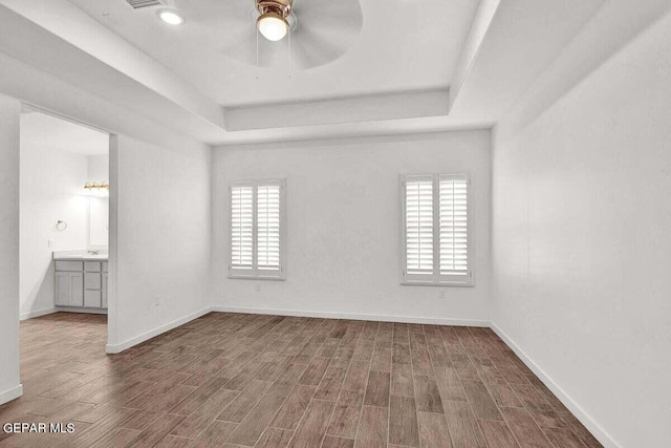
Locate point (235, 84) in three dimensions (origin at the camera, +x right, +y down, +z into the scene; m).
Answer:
(-1.12, -1.55, 3.73)

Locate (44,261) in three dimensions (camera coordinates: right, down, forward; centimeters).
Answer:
(-461, 60, 531)

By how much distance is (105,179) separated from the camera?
612 cm

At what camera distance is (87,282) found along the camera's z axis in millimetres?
5285

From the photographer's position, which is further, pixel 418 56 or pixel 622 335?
pixel 418 56

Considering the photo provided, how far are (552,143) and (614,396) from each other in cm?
187

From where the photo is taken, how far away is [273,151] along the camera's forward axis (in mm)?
5066

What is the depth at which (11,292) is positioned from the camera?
2639 mm

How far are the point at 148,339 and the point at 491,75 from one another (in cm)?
454

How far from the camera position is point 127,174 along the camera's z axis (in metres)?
3.71

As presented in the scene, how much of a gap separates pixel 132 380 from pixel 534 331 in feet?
11.8

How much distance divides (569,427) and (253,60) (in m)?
3.68

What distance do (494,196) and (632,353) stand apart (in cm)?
268

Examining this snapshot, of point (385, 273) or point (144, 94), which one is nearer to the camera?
point (144, 94)

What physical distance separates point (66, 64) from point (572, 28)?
355 centimetres

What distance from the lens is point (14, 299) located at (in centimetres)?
266

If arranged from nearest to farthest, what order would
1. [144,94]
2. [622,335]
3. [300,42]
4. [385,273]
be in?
[622,335], [300,42], [144,94], [385,273]

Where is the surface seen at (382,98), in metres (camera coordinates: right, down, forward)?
(0.56, -1.51, 4.02)

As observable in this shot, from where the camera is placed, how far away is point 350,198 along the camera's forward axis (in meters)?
4.81

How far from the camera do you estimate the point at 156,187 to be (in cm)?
415

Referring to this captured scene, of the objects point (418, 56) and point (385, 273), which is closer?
point (418, 56)

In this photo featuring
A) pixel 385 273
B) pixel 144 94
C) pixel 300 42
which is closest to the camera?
pixel 300 42

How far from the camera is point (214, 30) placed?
8.52 feet
